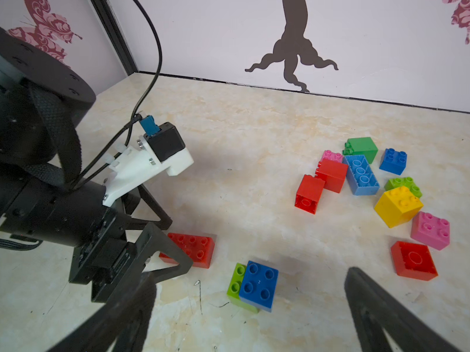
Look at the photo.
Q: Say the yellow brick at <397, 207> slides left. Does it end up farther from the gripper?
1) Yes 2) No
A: 2
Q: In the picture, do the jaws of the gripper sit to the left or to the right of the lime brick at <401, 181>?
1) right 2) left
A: 2
